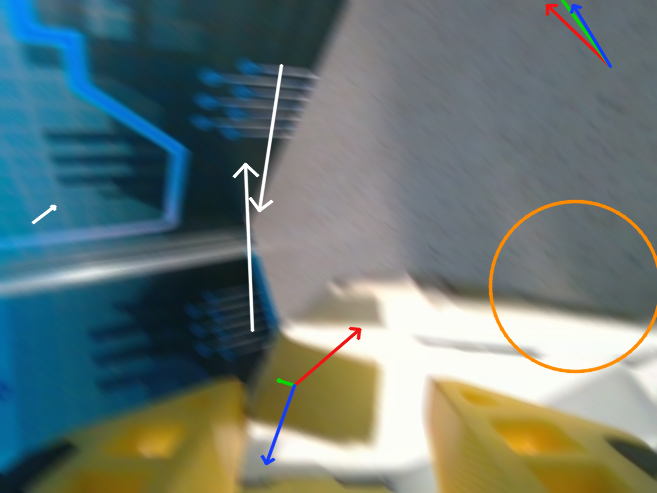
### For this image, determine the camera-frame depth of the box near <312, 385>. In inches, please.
approx. 3.6 inches

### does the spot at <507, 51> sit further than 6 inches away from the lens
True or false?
true

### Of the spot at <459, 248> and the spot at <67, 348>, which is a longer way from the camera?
the spot at <67, 348>

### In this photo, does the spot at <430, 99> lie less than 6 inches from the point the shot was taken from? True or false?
false

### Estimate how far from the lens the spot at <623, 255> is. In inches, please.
approx. 8.9 inches

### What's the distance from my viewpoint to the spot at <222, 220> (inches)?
approx. 29.8 inches

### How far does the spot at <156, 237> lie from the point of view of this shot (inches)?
approx. 28.9 inches

